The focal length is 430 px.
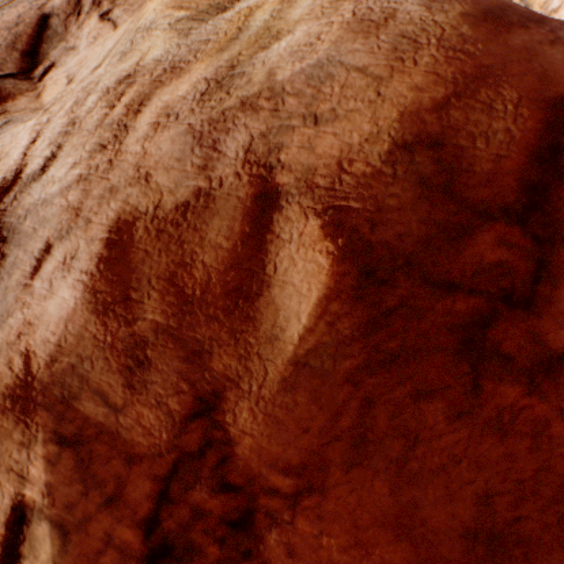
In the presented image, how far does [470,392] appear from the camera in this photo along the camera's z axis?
10.5ft

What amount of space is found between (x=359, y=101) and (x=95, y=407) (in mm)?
3323

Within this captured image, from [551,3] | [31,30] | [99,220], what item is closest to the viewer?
[99,220]

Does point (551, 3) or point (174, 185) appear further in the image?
point (551, 3)

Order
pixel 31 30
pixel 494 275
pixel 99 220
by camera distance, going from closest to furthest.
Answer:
pixel 494 275, pixel 99 220, pixel 31 30

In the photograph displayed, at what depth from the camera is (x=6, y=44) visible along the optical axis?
8.83 m

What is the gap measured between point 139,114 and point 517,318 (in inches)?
147

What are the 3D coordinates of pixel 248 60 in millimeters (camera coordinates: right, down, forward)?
(-332, -2027, 4199)

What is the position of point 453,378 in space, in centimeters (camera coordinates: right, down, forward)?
(124, 72, 320)

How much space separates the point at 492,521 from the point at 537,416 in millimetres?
887

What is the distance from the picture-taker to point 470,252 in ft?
10.6

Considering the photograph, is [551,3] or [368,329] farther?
[551,3]

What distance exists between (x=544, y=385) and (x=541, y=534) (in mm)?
1159

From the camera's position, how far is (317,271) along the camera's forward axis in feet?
10.9

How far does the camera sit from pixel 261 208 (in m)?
3.53

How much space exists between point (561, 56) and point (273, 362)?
3277 millimetres

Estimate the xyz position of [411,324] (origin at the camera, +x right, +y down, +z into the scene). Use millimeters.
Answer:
(933, 324, 3233)

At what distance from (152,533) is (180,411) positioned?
42.0 inches

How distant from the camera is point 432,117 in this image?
134 inches

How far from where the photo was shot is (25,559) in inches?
138

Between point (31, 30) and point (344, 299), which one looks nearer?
point (344, 299)

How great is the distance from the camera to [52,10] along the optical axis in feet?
29.3

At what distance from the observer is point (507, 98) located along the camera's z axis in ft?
11.1
